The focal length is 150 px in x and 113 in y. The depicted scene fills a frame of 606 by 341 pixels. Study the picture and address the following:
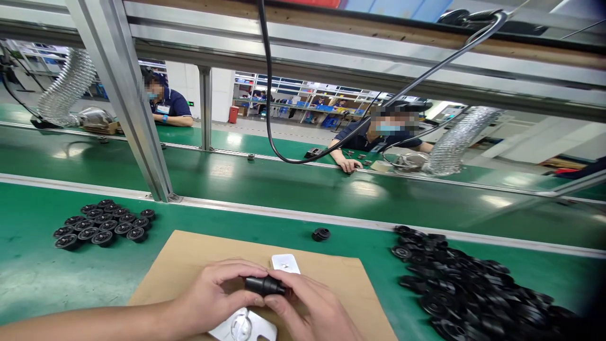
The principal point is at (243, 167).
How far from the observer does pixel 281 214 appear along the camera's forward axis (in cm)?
44.7

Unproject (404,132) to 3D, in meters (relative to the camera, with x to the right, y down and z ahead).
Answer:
(0.944, -0.273, 0.865)

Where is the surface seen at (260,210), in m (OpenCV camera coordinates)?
(0.048, 0.174, 0.455)

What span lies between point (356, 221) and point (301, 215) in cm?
18.4

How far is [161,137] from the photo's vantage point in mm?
1216

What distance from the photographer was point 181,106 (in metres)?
1.071

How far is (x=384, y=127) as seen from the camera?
954 mm

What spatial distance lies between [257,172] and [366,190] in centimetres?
55.8

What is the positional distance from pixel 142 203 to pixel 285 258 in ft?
1.398

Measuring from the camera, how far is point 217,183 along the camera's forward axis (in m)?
0.613

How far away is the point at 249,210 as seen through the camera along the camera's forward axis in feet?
1.474

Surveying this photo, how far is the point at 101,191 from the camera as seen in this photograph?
428mm

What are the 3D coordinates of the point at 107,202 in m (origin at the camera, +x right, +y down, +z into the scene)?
(-0.358, 0.120, 0.384)

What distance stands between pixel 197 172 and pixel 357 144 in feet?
3.906

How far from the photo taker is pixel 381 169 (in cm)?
87.4

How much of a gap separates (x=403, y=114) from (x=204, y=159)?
1167 mm

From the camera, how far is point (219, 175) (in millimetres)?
646

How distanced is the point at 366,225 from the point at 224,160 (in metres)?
0.628
